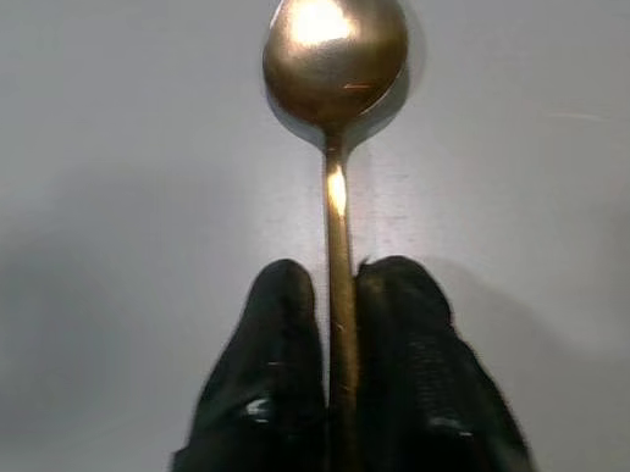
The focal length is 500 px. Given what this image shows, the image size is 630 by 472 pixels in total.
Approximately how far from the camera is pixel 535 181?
0.112m

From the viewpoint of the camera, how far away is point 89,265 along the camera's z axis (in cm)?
12.1

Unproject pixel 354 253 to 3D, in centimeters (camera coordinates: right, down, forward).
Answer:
(0.9, 0.4, 11.0)

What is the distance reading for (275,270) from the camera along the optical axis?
0.101 meters

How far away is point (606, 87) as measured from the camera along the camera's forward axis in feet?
0.386

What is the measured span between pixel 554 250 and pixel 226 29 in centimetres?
10.0

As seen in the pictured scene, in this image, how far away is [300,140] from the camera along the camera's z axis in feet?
0.401

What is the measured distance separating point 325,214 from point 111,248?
54 millimetres

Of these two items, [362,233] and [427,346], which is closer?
[427,346]

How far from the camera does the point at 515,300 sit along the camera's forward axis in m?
0.103

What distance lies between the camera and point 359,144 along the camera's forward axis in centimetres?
12.1

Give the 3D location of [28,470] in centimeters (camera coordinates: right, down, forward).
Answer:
(-6.2, 5.1, 10.5)

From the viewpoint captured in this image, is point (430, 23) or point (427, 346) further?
point (430, 23)

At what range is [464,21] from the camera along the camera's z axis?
0.411 ft

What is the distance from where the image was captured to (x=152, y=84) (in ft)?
0.448

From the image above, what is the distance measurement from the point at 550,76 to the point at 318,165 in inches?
2.33

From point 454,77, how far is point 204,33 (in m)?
0.069

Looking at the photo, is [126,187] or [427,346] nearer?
[427,346]

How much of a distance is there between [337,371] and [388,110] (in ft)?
0.219

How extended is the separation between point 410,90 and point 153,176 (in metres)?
0.069

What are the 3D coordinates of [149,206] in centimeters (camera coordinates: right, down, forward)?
(-4.2, -0.7, 12.5)
